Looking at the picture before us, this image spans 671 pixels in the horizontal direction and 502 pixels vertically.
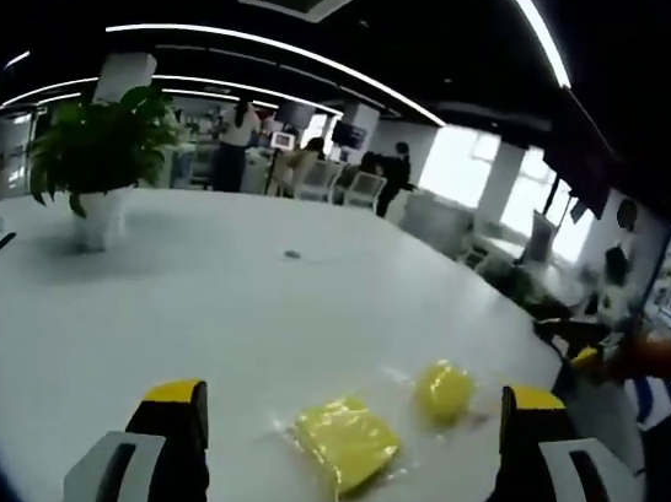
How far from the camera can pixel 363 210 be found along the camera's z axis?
1.396 meters

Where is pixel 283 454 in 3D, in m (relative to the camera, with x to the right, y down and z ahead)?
(-0.054, 0.192, 0.187)

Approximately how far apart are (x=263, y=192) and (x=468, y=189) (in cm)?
389.4

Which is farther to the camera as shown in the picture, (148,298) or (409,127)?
(409,127)

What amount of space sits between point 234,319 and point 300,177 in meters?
2.674

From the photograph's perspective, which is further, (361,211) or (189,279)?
(361,211)

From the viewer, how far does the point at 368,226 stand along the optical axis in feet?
3.581

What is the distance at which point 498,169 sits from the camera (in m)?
4.144

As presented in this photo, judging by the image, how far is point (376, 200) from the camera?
11.030 feet

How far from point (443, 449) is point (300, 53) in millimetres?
4480

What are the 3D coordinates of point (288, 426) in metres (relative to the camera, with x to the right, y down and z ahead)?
(-0.052, 0.179, 0.220)

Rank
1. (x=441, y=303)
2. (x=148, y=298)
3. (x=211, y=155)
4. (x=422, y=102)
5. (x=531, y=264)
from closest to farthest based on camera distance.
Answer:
(x=148, y=298) < (x=441, y=303) < (x=531, y=264) < (x=211, y=155) < (x=422, y=102)

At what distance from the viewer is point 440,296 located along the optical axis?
2.068 feet

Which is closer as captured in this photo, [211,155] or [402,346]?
[402,346]

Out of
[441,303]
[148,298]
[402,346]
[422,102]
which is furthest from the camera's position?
[422,102]

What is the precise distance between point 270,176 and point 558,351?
3.635m

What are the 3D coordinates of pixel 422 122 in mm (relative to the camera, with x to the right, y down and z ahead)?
(2069, -3208, 5578)

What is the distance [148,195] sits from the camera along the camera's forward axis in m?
0.711

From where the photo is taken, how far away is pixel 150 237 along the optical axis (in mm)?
482

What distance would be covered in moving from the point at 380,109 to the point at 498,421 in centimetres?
719.8

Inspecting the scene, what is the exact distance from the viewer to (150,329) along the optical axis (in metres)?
0.270

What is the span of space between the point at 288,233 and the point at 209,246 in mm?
257

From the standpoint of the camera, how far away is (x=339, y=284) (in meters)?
0.549
